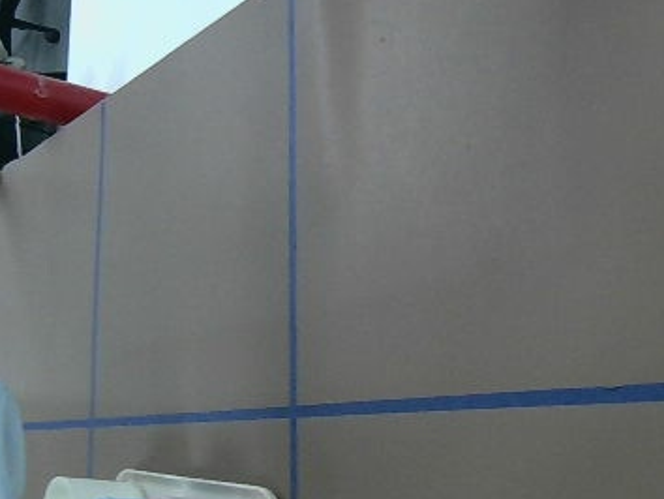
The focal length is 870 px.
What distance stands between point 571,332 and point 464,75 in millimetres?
210

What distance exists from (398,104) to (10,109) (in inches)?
30.16

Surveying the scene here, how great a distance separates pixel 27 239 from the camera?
1.42 meters

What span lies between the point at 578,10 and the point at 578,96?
56 millimetres

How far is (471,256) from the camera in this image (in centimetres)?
60.0

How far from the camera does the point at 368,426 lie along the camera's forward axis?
2.199ft

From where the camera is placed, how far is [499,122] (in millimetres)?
592

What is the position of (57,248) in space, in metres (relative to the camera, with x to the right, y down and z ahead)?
(-0.406, -0.001, 1.299)

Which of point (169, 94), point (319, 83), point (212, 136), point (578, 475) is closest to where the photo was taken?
point (578, 475)

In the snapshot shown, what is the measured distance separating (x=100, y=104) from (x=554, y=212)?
2.705 feet

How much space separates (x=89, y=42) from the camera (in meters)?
1.56

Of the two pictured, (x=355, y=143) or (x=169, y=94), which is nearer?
(x=355, y=143)

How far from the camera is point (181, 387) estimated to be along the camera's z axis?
0.93 metres

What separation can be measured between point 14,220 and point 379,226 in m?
0.99

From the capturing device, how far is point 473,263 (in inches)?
23.52

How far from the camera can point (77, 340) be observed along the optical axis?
1198 millimetres

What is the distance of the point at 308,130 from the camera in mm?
784

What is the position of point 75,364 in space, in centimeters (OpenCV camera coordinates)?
(-35.1, 15.9, 119.6)

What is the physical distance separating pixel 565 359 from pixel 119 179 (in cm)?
75.4

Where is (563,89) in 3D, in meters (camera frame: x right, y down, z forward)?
(0.147, -0.101, 0.549)

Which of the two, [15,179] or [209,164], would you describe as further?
[15,179]

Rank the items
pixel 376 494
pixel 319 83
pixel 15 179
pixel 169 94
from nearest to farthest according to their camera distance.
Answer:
pixel 376 494, pixel 319 83, pixel 169 94, pixel 15 179

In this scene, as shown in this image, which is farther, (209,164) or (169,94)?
(169,94)
